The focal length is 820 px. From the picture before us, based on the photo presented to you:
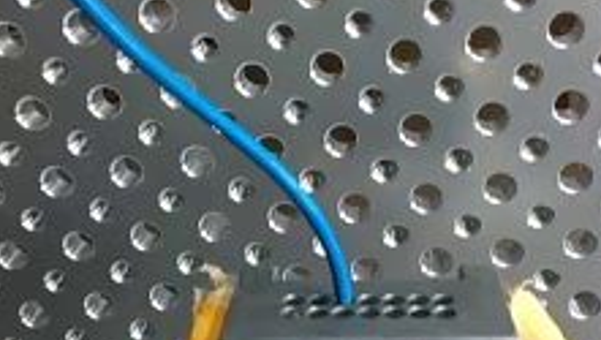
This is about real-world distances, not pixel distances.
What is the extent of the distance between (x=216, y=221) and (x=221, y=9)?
6.0 cm

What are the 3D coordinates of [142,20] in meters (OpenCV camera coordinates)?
(-0.040, -0.038, 0.213)

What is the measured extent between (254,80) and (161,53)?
2.5 cm

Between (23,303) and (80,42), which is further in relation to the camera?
(23,303)

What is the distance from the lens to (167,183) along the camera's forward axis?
0.229m

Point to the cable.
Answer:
(186, 96)

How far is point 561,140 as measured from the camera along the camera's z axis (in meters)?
0.213

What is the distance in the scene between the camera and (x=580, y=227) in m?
0.221

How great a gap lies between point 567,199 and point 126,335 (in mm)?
135

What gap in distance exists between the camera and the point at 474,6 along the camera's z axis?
0.203m

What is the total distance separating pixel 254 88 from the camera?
22.0 centimetres

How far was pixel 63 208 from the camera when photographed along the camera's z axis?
0.773ft

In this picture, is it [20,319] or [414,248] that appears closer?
[414,248]

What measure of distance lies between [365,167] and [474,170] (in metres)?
0.029

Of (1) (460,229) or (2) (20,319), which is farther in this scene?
(2) (20,319)

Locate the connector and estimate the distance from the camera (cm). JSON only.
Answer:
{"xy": [368, 335], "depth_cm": 10.8}

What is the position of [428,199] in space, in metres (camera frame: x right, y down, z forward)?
(0.036, 0.008, 0.228)

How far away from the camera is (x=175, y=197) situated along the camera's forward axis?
23.5 centimetres

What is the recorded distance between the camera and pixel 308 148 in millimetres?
221
